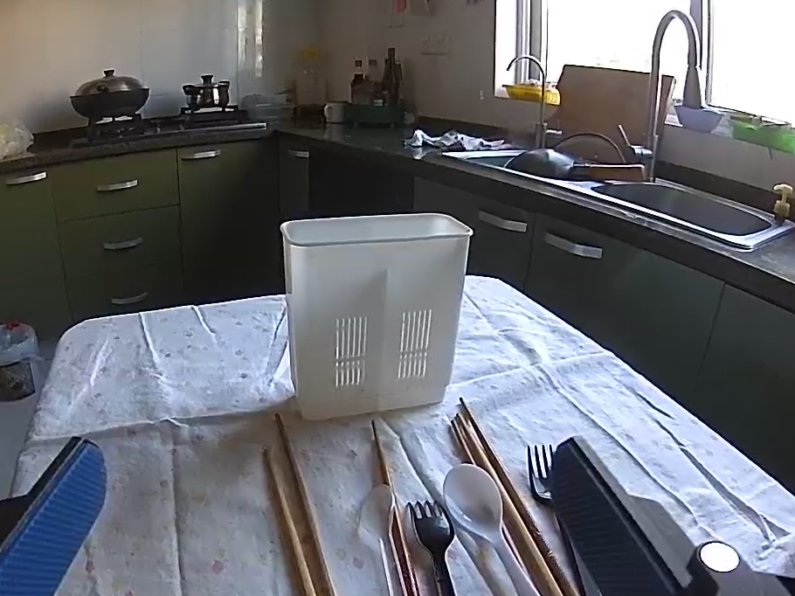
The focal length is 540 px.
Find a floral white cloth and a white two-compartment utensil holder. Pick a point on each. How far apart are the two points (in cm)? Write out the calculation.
Floral white cloth: at (174, 578), depth ≈ 28.9 cm
White two-compartment utensil holder: at (375, 316), depth ≈ 41.8 cm
Gap in the image plane ≈ 20.5 cm
Depth gap = 41.8 - 28.9 = 12.9 cm
Straight-line distance = √(gap in the image plane² + depth gap²) = √(20.5² + 12.9²) = 24.2 cm
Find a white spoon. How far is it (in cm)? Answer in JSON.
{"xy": [491, 533], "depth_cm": 31.7}
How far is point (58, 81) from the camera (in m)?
2.03
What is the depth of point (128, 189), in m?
1.84
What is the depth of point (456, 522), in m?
0.34
